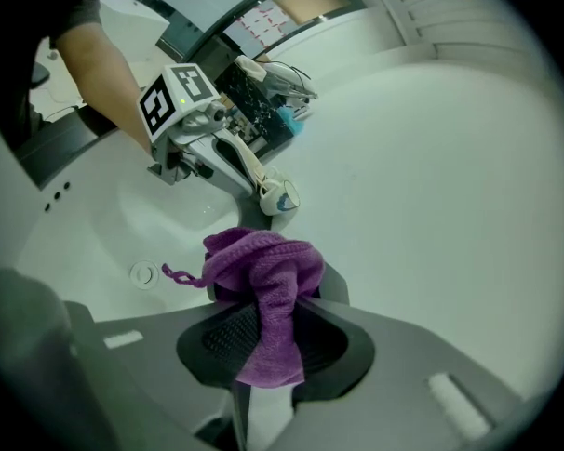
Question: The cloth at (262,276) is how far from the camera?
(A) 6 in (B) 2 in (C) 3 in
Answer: C

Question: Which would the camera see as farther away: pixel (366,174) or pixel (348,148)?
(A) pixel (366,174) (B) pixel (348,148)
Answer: B

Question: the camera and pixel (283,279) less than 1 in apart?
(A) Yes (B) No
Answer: B

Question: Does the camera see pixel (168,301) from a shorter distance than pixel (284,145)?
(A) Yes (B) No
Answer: A

